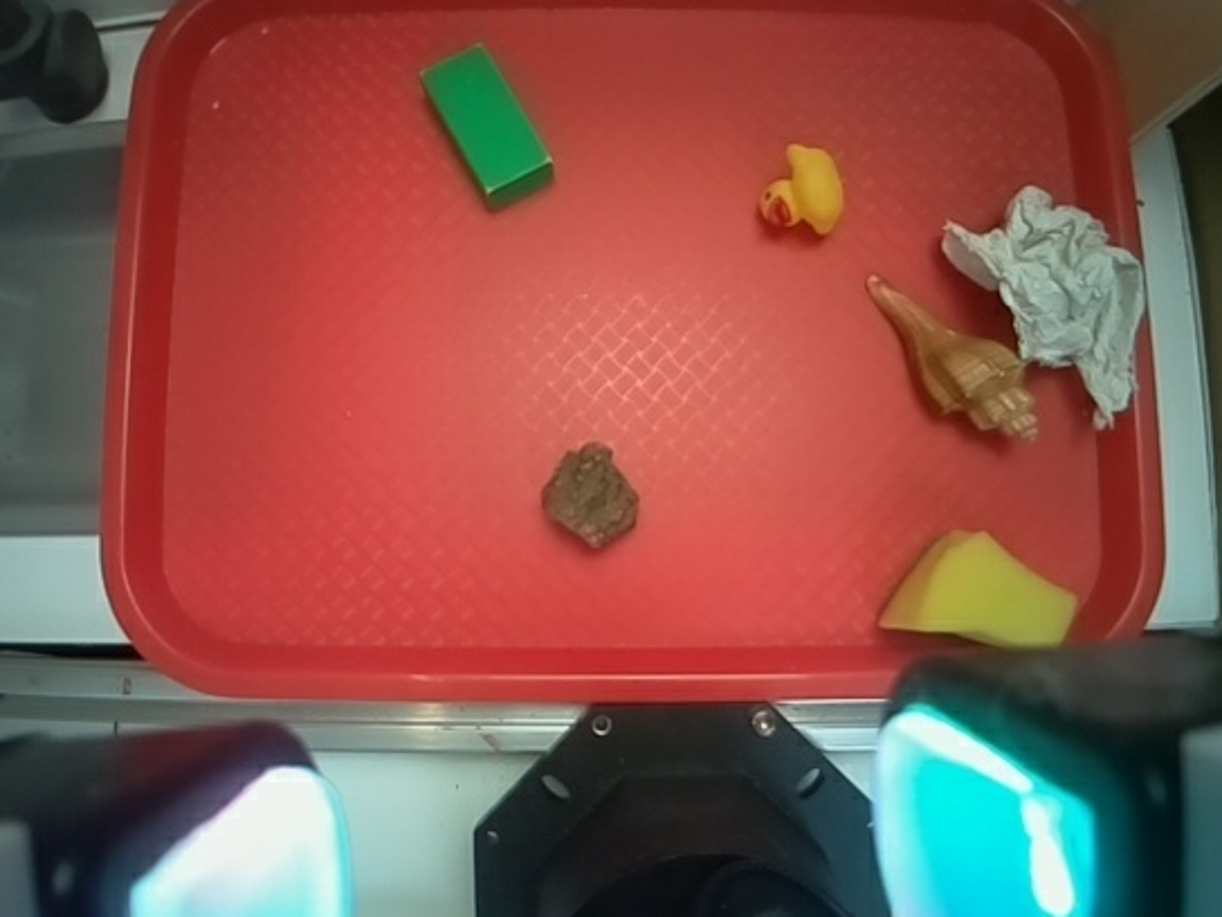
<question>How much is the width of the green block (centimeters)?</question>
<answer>3.1cm</answer>
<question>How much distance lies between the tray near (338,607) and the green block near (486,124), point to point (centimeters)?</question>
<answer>20.2cm</answer>
